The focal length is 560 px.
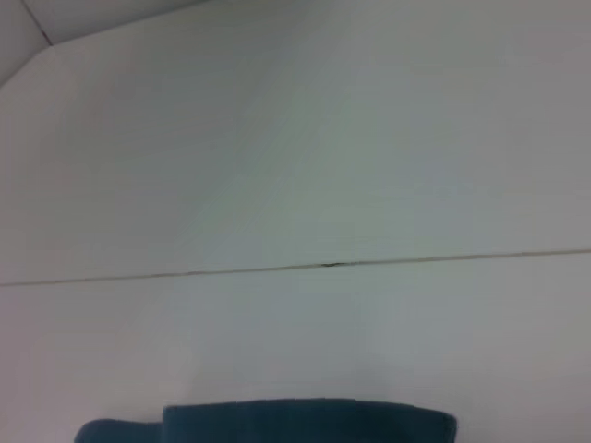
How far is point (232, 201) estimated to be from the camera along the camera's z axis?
47.2 cm

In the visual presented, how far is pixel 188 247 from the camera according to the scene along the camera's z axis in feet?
1.459

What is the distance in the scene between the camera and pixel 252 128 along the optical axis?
1.812 feet

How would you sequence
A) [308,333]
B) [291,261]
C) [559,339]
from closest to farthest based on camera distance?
[559,339], [308,333], [291,261]

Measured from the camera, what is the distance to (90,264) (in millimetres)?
475

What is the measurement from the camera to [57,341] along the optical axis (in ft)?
1.367

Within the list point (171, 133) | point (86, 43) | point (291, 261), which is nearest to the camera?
point (291, 261)

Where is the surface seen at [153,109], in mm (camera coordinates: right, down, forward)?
(-175, -137, 671)

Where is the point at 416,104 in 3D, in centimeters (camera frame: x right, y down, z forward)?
(9.9, -10.3, 48.3)

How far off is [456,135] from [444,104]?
1.85 inches

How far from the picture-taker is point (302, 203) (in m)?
0.436

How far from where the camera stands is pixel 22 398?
38.4cm

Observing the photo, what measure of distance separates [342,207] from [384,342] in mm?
129

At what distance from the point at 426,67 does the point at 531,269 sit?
0.266 meters

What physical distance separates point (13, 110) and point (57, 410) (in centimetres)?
62.7

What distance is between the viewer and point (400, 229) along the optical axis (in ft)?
1.238

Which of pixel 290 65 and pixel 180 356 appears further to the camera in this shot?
pixel 290 65

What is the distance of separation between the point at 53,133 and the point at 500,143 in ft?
1.850

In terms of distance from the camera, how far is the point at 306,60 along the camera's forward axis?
62.6 cm

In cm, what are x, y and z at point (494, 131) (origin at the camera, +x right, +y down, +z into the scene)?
(14.4, -6.9, 42.0)

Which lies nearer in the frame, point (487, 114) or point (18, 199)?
point (487, 114)

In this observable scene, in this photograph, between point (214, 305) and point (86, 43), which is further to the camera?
point (86, 43)

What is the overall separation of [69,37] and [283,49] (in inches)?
21.31
